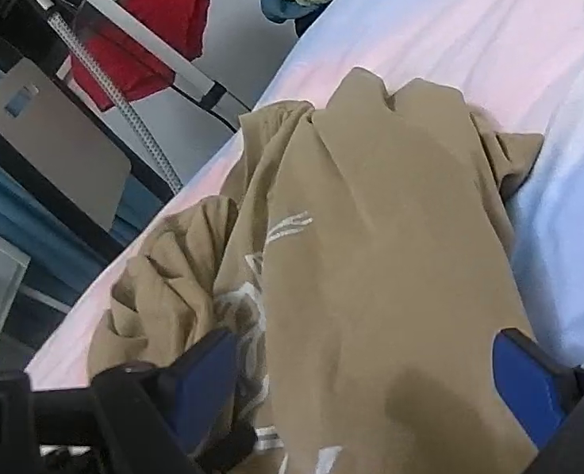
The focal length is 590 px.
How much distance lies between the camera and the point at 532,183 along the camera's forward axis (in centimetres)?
24.1

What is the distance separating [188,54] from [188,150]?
0.476 meters

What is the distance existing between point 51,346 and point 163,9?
2.765 feet

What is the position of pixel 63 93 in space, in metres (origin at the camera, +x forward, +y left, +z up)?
(1.215, 0.514, 0.310)

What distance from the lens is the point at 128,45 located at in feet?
3.985

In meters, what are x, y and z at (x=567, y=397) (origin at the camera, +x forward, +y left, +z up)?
(0.091, -0.047, -0.028)

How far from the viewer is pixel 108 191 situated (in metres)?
1.148

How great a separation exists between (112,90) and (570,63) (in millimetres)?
995

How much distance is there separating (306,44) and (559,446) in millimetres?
477

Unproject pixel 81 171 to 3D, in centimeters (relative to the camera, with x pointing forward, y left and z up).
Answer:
(110.2, 41.7, 12.3)

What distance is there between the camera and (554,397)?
3.66 inches

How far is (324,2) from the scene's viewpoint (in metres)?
1.240

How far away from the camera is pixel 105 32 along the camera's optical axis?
1168 millimetres

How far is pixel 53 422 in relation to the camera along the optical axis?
0.081m

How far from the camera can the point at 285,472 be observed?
0.247 m

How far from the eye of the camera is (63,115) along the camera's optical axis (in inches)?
45.59

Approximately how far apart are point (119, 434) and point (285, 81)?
0.453 metres
